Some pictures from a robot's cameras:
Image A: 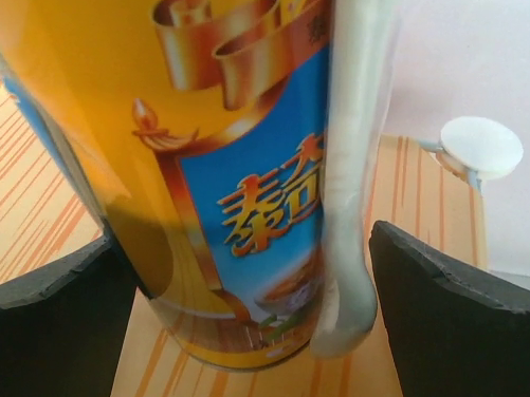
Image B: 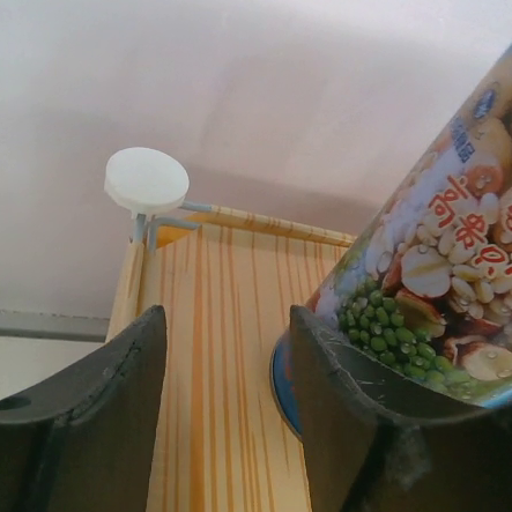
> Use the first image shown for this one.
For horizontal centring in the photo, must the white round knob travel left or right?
Left.
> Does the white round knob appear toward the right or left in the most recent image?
Left.
